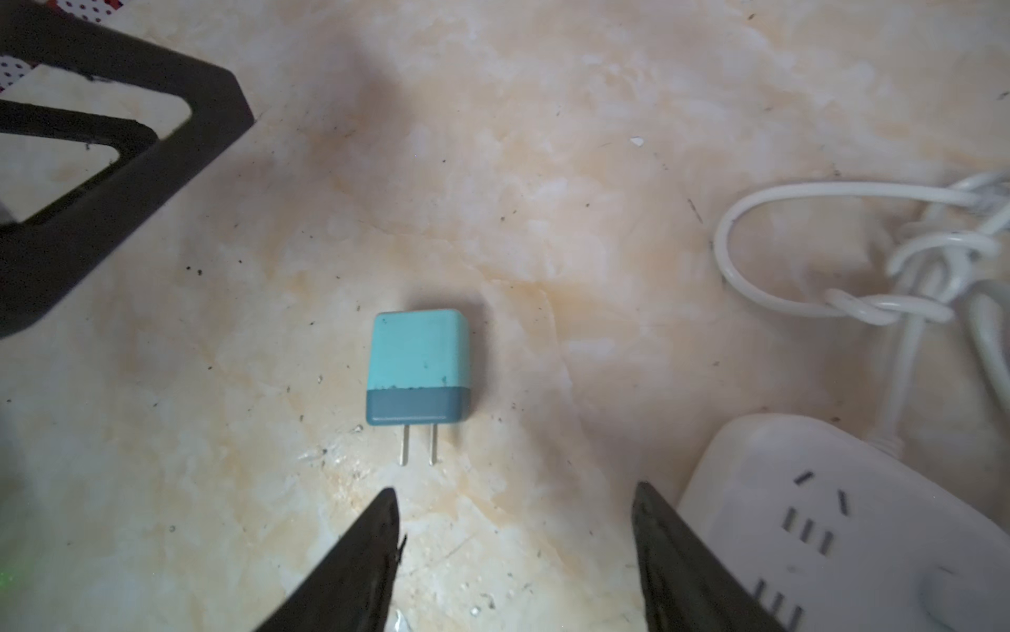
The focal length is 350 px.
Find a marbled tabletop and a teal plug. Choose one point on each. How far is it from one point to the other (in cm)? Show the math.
Marbled tabletop: pixel (546, 164), depth ≈ 19.5 cm
Teal plug: pixel (418, 369), depth ≈ 14.9 cm
Difference in the image plane ≈ 11.5 cm
Depth difference = 19.5 - 14.9 = 4.6 cm
Distance = sqrt(difference in the image plane^2 + depth difference^2) = sqrt(11.5^2 + 4.6^2) = 12.4 cm
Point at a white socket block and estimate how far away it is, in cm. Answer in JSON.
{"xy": [819, 520], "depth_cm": 12.2}
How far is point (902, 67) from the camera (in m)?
0.190
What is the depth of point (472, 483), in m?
0.162
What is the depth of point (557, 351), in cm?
17.2
